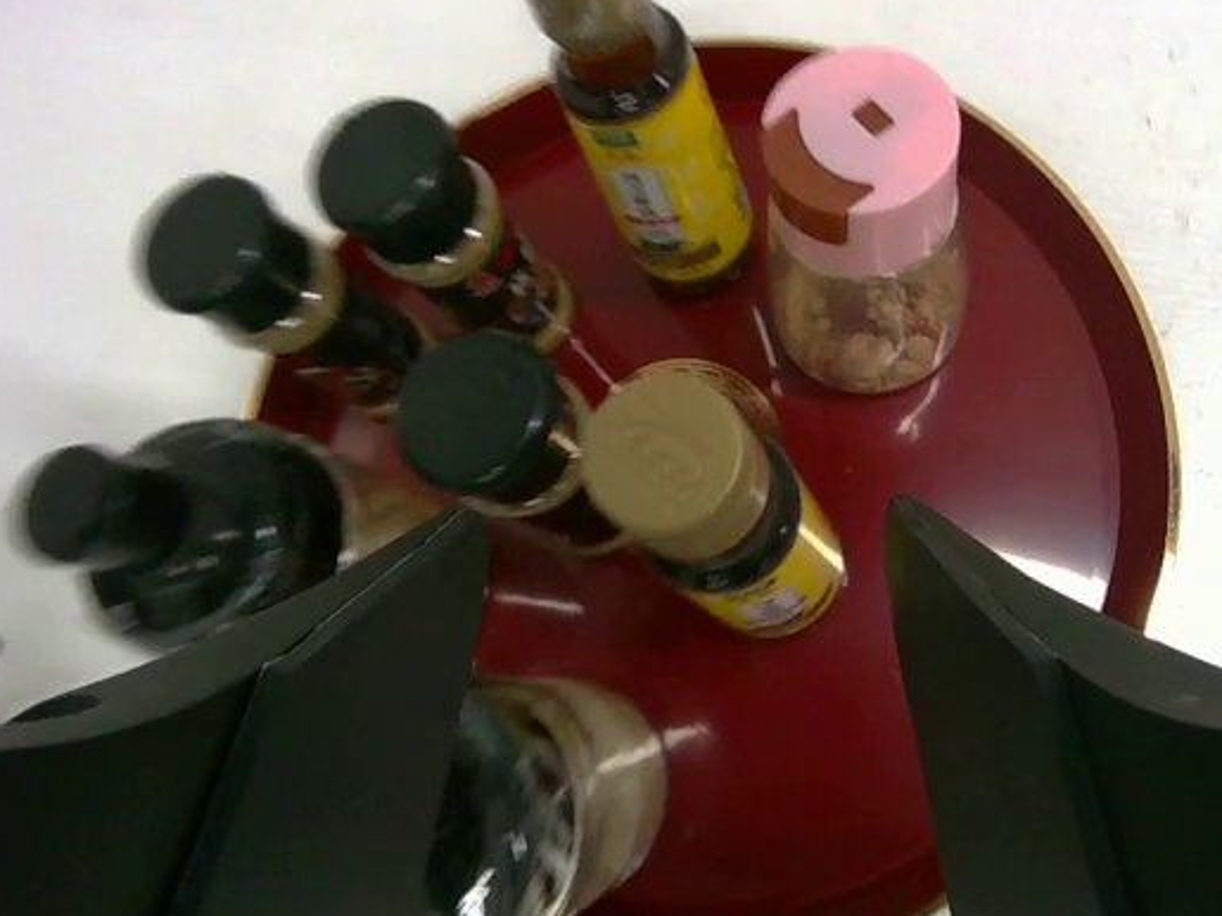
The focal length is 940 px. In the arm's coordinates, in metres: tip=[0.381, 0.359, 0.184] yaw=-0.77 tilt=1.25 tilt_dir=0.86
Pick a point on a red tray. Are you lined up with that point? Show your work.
Red tray: at (796, 848)
Spot straight below the gripper: (687, 530)
Error right in the picture ≈ -0.004 m
Error up in the picture ≈ -0.058 m
Picture right, in the arm's axes = (cos(yaw), sin(yaw)) = (cos(-0.77), sin(-0.77)) = (0.718, -0.696)
Picture up, in the arm's axes = (-sin(yaw), cos(yaw)) = (0.696, 0.718)
Move = error right × picture right + error up × picture up = -0.004 × (0.718, -0.696) + (-0.058) × (0.696, 0.718) = (-0.043, -0.039) m
Target = tip + move = (0.381, 0.359) + (-0.043, -0.039) = (0.338, 0.320) m
Distance to move = √((-0.043)² + (-0.039)²) = 0.058 m
Lined up (within 0.02 m)? 0.058 ≥ 0.02, so no
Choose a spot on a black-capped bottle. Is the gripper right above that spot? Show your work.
Black-capped bottle: at (221, 259)
Spot straight below the gripper: (687, 530)
Error right in the picture ≈ -0.134 m
Error up in the picture ≈ 0.090 m
Picture right, in the arm's axes = (cos(yaw), sin(yaw)) = (cos(-0.77), sin(-0.77)) = (0.718, -0.696)
Picture up, in the arm's axes = (-sin(yaw), cos(yaw)) = (0.696, 0.718)
Move = error right × picture right + error up × picture up = -0.134 × (0.718, -0.696) + 0.090 × (0.696, 0.718) = (-0.034, 0.158) m
Target = tip + move = (0.381, 0.359) + (-0.034, 0.158) = (0.347, 0.517) m
Distance to move = √((-0.034)² + 0.158²) = 0.162 m
Lined up (within 0.02 m)? 0.162 ≥ 0.02, so no
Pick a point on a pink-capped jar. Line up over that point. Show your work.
Pink-capped jar: at (860, 122)
Spot straight below the gripper: (687, 530)
Error right in the picture ≈ 0.033 m
Error up in the picture ≈ 0.104 m
Picture right, in the arm's axes = (cos(yaw), sin(yaw)) = (cos(-0.77), sin(-0.77)) = (0.718, -0.696)
Picture up, in the arm's axes = (-sin(yaw), cos(yaw)) = (0.696, 0.718)
Move = error right × picture right + error up × picture up = 0.033 × (0.718, -0.696) + 0.104 × (0.696, 0.718) = (0.096, 0.052) m
Target = tip + move = (0.381, 0.359) + (0.096, 0.052) = (0.477, 0.411) m
Distance to move = √(0.096² + 0.052²) = 0.109 m
Already lined up (within 0.02 m)? 0.109 ≥ 0.02, so no
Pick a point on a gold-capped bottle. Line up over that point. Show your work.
Gold-capped bottle: at (639, 105)
Spot straight below the gripper: (687, 530)
Error right in the picture ≈ -0.022 m
Error up in the picture ≈ 0.121 m
Picture right, in the arm's axes = (cos(yaw), sin(yaw)) = (cos(-0.77), sin(-0.77)) = (0.718, -0.696)
Picture up, in the arm's axes = (-sin(yaw), cos(yaw)) = (0.696, 0.718)
Move = error right × picture right + error up × picture up = -0.022 × (0.718, -0.696) + 0.121 × (0.696, 0.718) = (0.068, 0.102) m
Target = tip + move = (0.381, 0.359) + (0.068, 0.102) = (0.449, 0.461) m
Distance to move = √(0.068² + 0.102²) = 0.123 m
Already lined up (within 0.02 m)? 0.123 ≥ 0.02, so no
